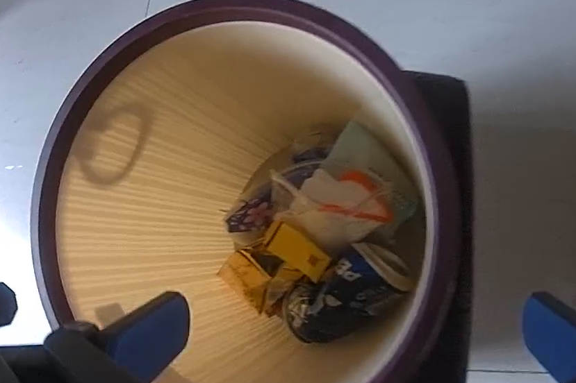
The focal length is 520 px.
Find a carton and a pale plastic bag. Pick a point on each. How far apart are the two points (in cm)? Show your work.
Carton: at (281, 254), depth ≈ 40.9 cm
Pale plastic bag: at (343, 206), depth ≈ 41.5 cm
Difference in the image plane ≈ 6.4 cm
Depth difference = 41.5 - 40.9 = 0.6 cm
Total distance = sqrt(difference in the image plane^2 + depth difference^2) = sqrt(6.4^2 + 0.6^2) = 6.4 cm
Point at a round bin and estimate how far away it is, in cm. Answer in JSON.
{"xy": [72, 119], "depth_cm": 27.6}
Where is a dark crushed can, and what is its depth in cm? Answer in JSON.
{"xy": [343, 300], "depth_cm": 40.2}
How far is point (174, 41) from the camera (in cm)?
28.1
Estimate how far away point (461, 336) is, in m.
0.470
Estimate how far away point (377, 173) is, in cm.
42.6
